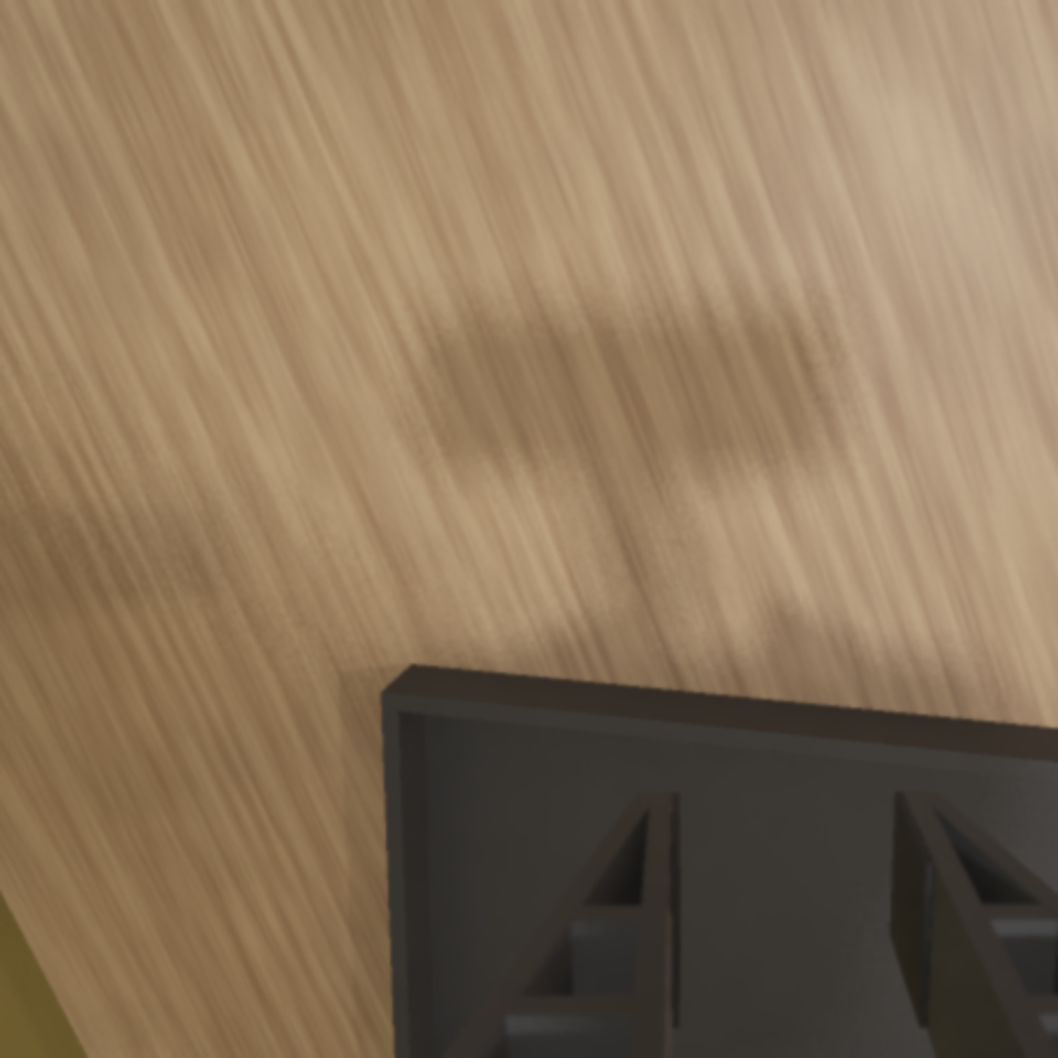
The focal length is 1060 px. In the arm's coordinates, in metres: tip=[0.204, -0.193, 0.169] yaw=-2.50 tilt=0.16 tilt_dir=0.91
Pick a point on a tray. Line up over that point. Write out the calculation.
Tray: pixel (827, 854)
Where the gripper would land: (825, 515)
Error right in the picture ≈ 0.004 m
Error up in the picture ≈ -0.092 m
Picture right, in the arm's axes = (cos(yaw), sin(yaw)) = (cos(-2.50), sin(-2.50)) = (-0.801, -0.598)
Picture up, in the arm's axes = (-sin(yaw), cos(yaw)) = (0.598, -0.801)
Move = error right × picture right + error up × picture up = 0.004 × (-0.801, -0.598) + (-0.092) × (0.598, -0.801) = (-0.058, 0.071) m
Target = tip + move = (0.204, -0.193) + (-0.058, 0.071) = (0.146, -0.122) m
Distance to move = √((-0.058)² + 0.071²) = 0.092 m
Already lined up (within 0.02 m)? 0.092 ≥ 0.02, so no
